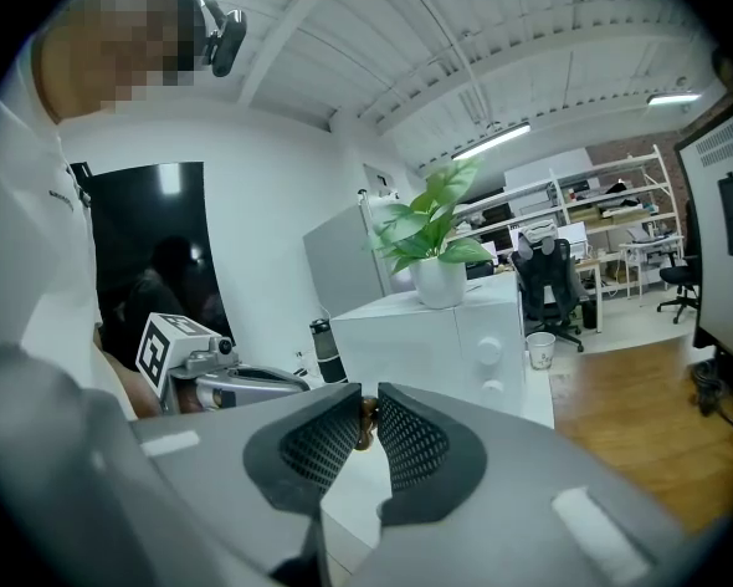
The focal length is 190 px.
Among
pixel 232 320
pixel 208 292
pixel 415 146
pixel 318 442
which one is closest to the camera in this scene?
pixel 318 442

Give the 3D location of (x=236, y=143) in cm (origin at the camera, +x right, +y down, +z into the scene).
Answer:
(-89.0, -102.1, 93.6)

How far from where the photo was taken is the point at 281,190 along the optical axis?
1152mm

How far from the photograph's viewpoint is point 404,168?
2137 mm

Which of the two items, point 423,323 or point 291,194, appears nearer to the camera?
point 423,323

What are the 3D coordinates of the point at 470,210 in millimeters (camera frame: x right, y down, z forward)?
(1798, -1450, 2867)

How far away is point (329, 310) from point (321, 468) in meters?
1.150

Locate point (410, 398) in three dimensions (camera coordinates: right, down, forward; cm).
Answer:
(2.0, 4.9, 7.9)

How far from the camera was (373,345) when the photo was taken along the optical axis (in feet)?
1.411

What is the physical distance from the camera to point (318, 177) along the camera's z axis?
1386 mm

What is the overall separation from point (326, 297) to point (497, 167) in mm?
3935

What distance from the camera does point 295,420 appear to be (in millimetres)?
57

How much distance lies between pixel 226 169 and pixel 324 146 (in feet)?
3.202

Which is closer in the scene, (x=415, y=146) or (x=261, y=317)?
(x=261, y=317)

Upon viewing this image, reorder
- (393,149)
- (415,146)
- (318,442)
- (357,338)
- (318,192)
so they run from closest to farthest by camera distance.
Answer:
(318,442)
(357,338)
(318,192)
(393,149)
(415,146)

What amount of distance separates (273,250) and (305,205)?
43.6 cm

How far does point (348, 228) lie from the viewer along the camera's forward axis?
95.4cm

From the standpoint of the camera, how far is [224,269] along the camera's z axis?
871mm

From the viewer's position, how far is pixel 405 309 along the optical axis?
1.277 feet

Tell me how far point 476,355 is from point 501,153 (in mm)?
3876

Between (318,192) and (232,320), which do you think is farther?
(318,192)

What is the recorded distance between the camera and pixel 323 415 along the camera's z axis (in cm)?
6.6

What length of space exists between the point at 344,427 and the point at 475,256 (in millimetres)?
246
